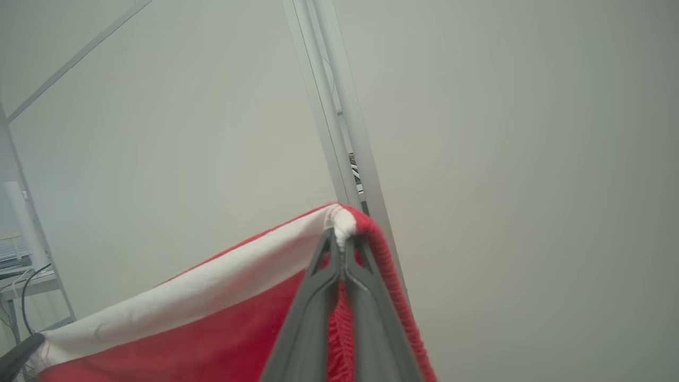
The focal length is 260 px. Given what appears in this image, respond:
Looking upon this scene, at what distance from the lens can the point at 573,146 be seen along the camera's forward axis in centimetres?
34.1

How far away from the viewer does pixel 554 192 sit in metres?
0.361

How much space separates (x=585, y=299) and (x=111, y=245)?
96.5 centimetres

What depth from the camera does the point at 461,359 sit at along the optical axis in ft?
1.518

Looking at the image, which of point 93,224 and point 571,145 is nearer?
point 571,145

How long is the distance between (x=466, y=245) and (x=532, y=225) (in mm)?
98

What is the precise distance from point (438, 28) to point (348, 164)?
24.1 centimetres

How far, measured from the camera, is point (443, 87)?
394 mm

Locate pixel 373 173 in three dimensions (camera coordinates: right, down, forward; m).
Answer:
(0.058, -0.066, 0.446)

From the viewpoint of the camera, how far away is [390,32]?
0.392 metres

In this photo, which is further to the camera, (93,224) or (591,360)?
(93,224)

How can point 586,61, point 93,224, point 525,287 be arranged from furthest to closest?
point 93,224
point 525,287
point 586,61

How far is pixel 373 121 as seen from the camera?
0.430m

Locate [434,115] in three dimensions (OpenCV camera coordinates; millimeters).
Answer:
(148, -151, 407)

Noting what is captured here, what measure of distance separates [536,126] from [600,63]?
0.100 m

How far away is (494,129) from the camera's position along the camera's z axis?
1.238 feet

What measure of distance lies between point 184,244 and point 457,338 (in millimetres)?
594

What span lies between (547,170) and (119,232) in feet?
2.879

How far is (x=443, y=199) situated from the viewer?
42.7cm

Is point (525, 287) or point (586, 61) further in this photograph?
point (525, 287)

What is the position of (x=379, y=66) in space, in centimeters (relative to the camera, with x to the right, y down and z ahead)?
(6.3, -23.1, 41.0)

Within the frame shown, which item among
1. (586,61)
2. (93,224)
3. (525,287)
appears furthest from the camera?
(93,224)

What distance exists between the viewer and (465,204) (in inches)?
16.34
